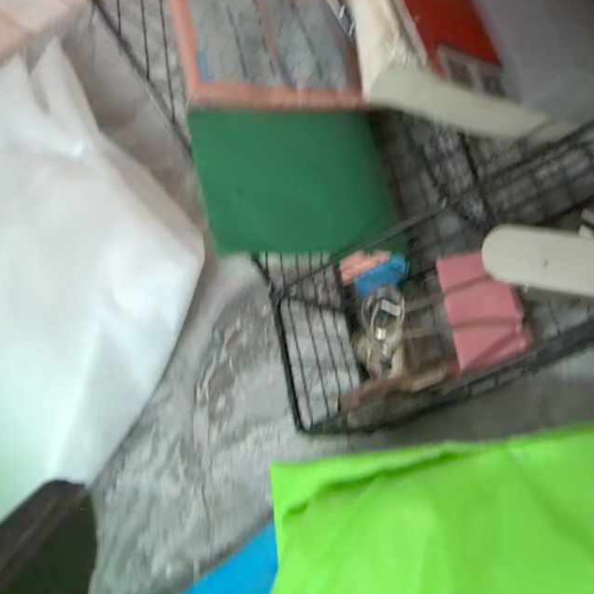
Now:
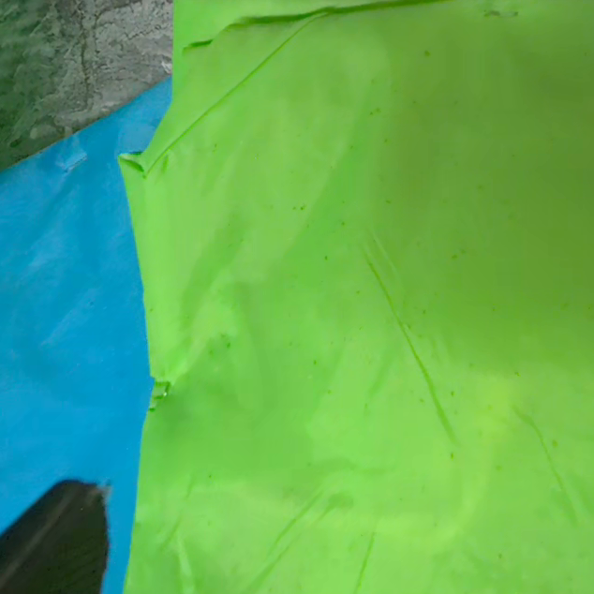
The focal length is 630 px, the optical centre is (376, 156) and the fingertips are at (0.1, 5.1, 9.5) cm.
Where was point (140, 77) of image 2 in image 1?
[250, 511]
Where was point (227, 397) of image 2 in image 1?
out of view
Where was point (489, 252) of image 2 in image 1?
out of view
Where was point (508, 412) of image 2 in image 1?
out of view
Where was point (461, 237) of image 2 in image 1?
out of view
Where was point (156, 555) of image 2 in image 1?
out of view
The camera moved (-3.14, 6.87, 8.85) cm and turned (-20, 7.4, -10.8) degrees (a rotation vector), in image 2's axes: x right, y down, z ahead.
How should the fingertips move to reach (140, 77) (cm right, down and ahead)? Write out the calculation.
Same point in image 1: (250, 511)
Lens distortion: small, but non-square pixels can throw off triangulation
Depth ~ 28.6 cm
Right of the camera ~ -10.7 cm
Down from the camera ~ -3.3 cm
From the fingertips = (right, down, depth) - fingertips = (-10.7, -3.3, 28.6) - (0.1, 5.1, 9.5) = (-10.8, -8.4, 19.1) cm
If I closed now, would that point be between the fingertips? no
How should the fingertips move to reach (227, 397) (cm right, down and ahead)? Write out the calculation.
Same point in image 1: out of view, so can't triangulate
Depth ~ 19.8 cm
Right of the camera ~ -4.7 cm
Down from the camera ~ 7.1 cm
From the fingertips = (right, down, depth) - fingertips = (-4.7, 7.1, 19.8) - (0.1, 5.1, 9.5) = (-4.8, 2.0, 10.3) cm
If I closed now, would that point be between the fingertips? no
